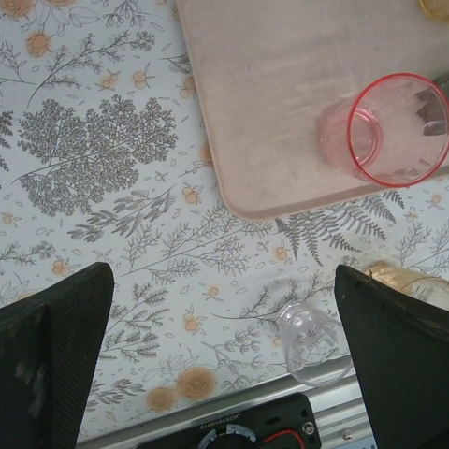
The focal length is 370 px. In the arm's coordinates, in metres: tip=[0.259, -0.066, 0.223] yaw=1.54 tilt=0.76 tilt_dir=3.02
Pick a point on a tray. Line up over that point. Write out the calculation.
Tray: pixel (273, 61)
Where the gripper would land: (204, 219)
Error right in the image: about 0.065 m
Error up in the image: about 0.149 m
Image right, in the arm's axes = (cos(yaw), sin(yaw)) = (cos(1.54), sin(1.54)) = (0.031, 1.000)
Image up, in the arm's axes = (-sin(yaw), cos(yaw)) = (-1.000, 0.031)
Move = error right * image right + error up * image up = 0.065 * (0.031, 1.000) + 0.149 * (-1.000, 0.031) = (-0.147, 0.070) m
Goal = tip + move = (0.259, -0.066) + (-0.147, 0.070) = (0.112, 0.004) m
Distance to move = sqrt((-0.147)^2 + 0.070^2) = 0.163 m
Lined up to begin with (within 0.02 m)? 0.163 >= 0.02, so no
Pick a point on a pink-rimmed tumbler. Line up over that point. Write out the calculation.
Pink-rimmed tumbler: pixel (387, 136)
Where the gripper would land: (204, 219)
Error right in the image: about 0.177 m
Error up in the image: about 0.081 m
Image right, in the arm's axes = (cos(yaw), sin(yaw)) = (cos(1.54), sin(1.54)) = (0.031, 1.000)
Image up, in the arm's axes = (-sin(yaw), cos(yaw)) = (-1.000, 0.031)
Move = error right * image right + error up * image up = 0.177 * (0.031, 1.000) + 0.081 * (-1.000, 0.031) = (-0.076, 0.180) m
Goal = tip + move = (0.259, -0.066) + (-0.076, 0.180) = (0.183, 0.114) m
Distance to move = sqrt((-0.076)^2 + 0.180^2) = 0.195 m
Lined up to begin with (within 0.02 m)? 0.195 >= 0.02, so no
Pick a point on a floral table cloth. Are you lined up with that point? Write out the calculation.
Floral table cloth: pixel (67, 161)
Where the gripper would land: (204, 219)
Error right in the image: about -0.129 m
Error up in the image: about 0.056 m
Image right, in the arm's axes = (cos(yaw), sin(yaw)) = (cos(1.54), sin(1.54)) = (0.031, 1.000)
Image up, in the arm's axes = (-sin(yaw), cos(yaw)) = (-1.000, 0.031)
Move = error right * image right + error up * image up = -0.129 * (0.031, 1.000) + 0.056 * (-1.000, 0.031) = (-0.060, -0.127) m
Goal = tip + move = (0.259, -0.066) + (-0.060, -0.127) = (0.199, -0.193) m
Distance to move = sqrt((-0.060)^2 + (-0.127)^2) = 0.140 m
Lined up (within 0.02 m)? 0.140 >= 0.02, so no
